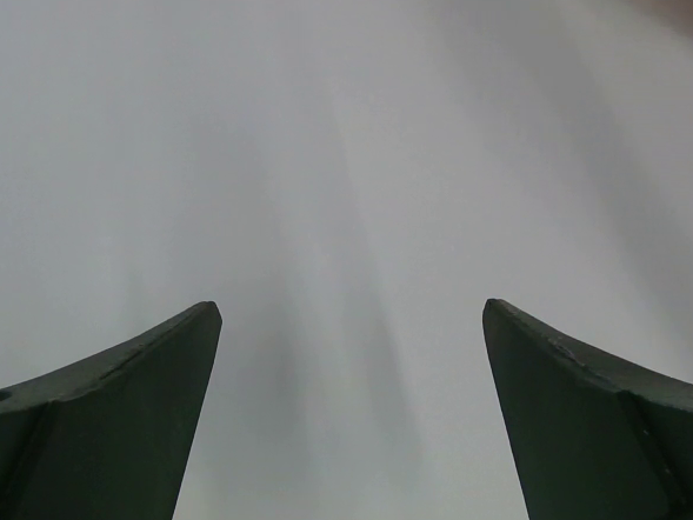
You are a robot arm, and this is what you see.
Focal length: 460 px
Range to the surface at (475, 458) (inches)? The depth of the surface at (475, 458) is 11 inches.
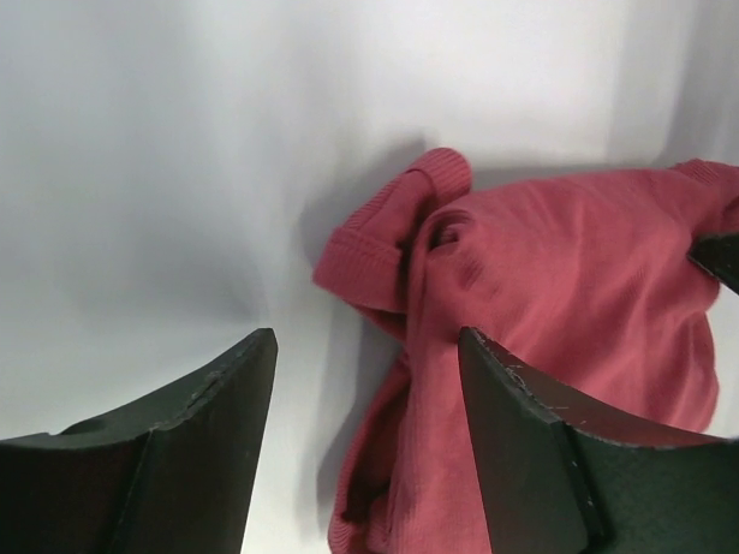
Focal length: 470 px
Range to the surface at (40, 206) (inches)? The depth of the surface at (40, 206) is 5 inches.
